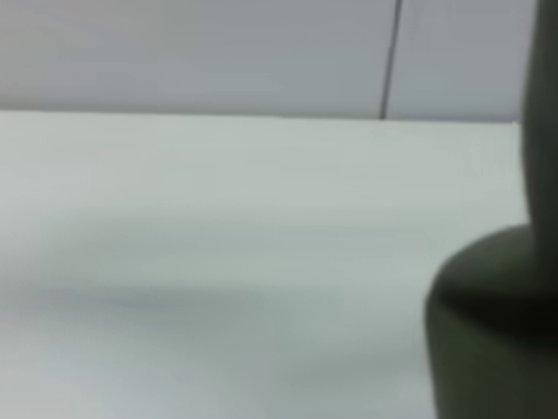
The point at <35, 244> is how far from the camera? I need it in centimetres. Approximately 48.2 centimeters
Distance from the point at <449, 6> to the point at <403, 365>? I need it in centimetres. Approximately 30.3 centimeters
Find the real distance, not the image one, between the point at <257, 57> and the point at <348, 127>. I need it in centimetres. Approximately 6.8 centimeters
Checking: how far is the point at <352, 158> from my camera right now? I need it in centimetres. Approximately 61.2 centimeters
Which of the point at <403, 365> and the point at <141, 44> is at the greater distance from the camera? The point at <141, 44>
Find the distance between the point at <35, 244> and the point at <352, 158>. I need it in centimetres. Approximately 20.0 centimeters
